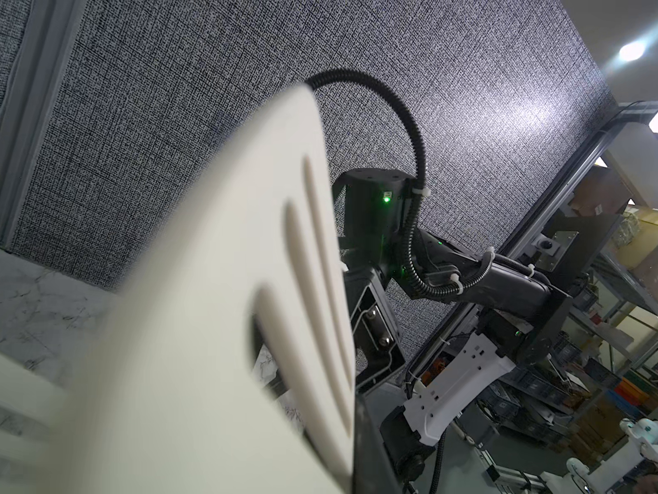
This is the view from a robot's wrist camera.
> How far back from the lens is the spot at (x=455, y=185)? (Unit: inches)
26.0 in
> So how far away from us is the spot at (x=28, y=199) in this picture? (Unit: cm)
52.3 cm
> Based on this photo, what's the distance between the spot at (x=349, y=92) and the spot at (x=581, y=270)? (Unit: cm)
66.2 cm
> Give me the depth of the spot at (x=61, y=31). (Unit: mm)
447 mm
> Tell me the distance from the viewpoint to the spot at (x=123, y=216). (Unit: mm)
562 mm
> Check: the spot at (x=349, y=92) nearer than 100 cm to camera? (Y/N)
Y
